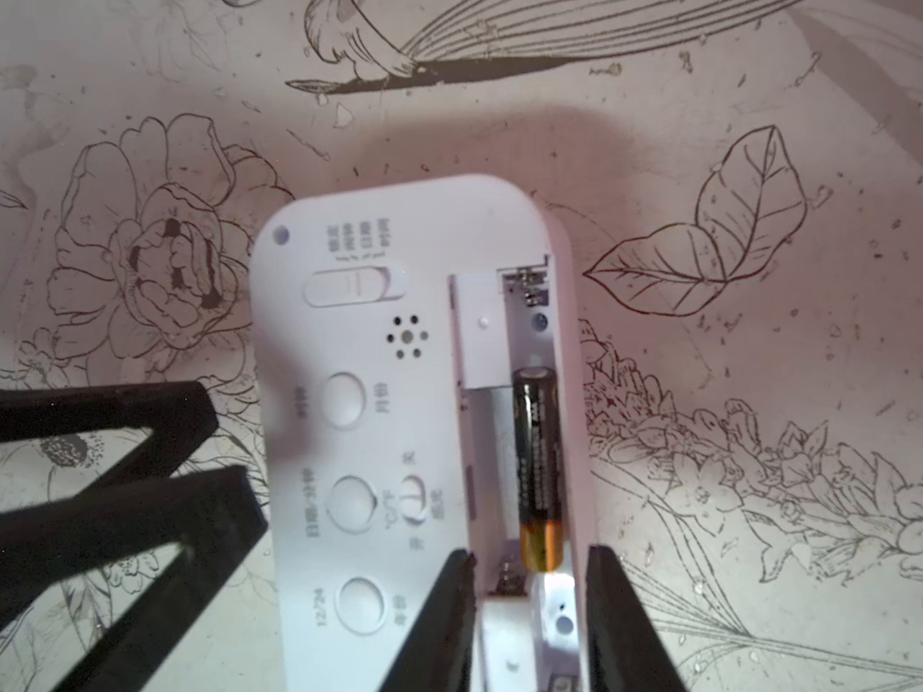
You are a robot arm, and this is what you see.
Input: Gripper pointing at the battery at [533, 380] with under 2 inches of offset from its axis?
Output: yes
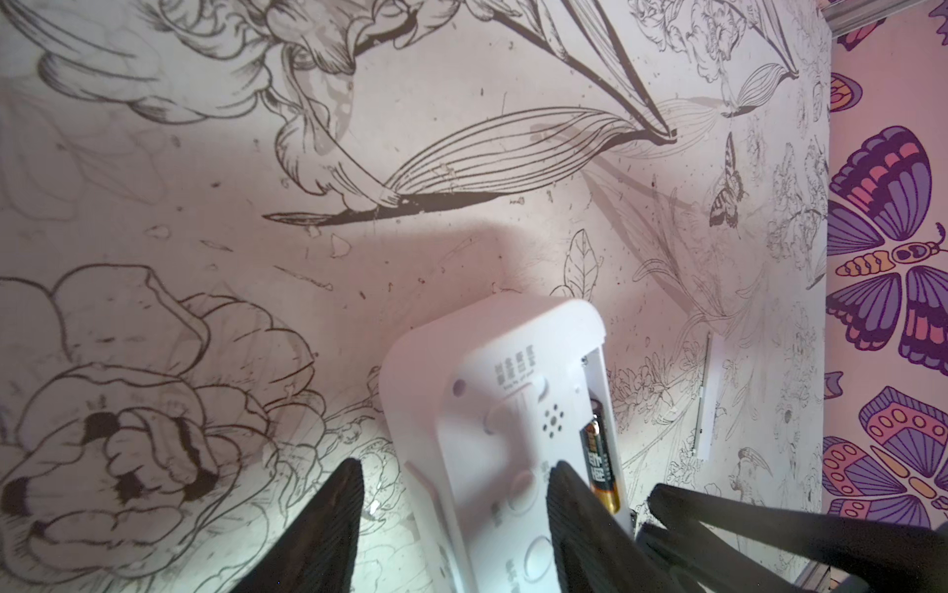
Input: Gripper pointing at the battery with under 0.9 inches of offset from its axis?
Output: no
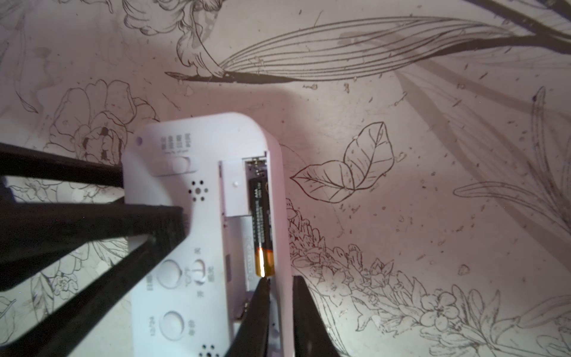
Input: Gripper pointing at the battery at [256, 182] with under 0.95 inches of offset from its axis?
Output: no
